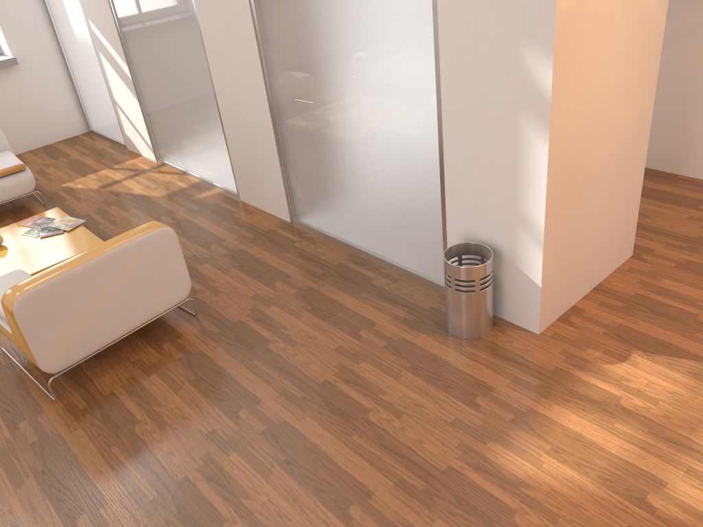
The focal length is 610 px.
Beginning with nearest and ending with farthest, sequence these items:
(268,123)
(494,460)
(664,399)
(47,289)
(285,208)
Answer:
1. (494,460)
2. (664,399)
3. (47,289)
4. (268,123)
5. (285,208)

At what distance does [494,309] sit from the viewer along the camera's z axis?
334 cm

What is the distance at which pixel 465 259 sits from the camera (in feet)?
10.6

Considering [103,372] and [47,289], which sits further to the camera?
[103,372]

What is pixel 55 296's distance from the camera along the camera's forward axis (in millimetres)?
2963

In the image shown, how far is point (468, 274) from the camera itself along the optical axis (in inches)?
118

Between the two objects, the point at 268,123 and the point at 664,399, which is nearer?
the point at 664,399

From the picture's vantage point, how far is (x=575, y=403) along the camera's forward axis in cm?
274

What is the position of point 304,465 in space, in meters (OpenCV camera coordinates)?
(-0.20, 0.87, 2.62)

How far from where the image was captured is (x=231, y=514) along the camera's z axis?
2450 millimetres

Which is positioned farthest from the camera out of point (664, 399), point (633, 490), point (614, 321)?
point (614, 321)

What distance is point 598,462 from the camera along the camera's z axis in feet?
8.06

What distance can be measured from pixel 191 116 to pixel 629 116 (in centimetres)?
349

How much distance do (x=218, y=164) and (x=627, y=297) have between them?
3.36m

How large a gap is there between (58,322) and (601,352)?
2684mm

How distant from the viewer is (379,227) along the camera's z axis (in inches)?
151

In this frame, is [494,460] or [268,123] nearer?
[494,460]

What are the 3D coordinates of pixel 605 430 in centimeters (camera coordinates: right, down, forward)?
(108, 71, 259)

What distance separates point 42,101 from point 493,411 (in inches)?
251

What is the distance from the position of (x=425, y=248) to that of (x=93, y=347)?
75.3 inches

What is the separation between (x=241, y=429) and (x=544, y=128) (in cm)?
192

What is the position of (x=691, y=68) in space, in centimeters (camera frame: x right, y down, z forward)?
(233, -134, 417)

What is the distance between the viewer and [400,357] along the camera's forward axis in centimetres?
315
